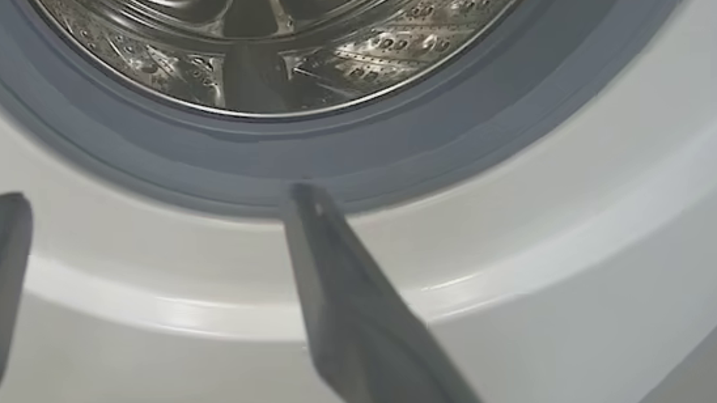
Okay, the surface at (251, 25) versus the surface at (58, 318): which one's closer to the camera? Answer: the surface at (58, 318)
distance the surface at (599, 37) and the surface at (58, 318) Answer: 11.5 inches
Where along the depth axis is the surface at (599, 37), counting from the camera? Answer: 11.7 inches
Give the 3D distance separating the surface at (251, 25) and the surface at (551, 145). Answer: 13.5 inches
